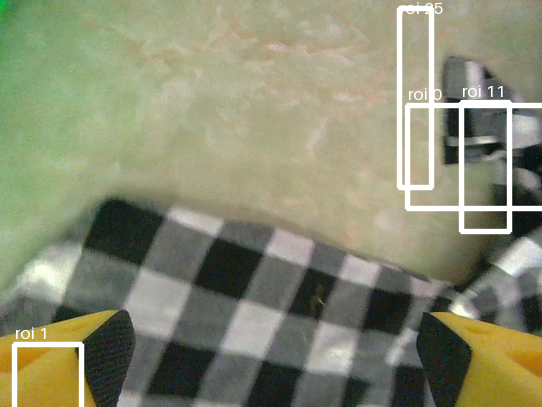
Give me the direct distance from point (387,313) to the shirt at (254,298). approx. 123 mm
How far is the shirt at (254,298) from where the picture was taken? approx. 254 mm
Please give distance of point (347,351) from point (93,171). approx. 246 mm
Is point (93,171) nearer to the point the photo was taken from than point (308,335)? yes
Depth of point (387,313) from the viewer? approx. 290 mm
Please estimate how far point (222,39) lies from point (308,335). approx. 245 mm
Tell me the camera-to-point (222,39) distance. approx. 255 mm
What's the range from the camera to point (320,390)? approx. 269 mm
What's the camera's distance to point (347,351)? approx. 284 mm
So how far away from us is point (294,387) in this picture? approx. 264 mm
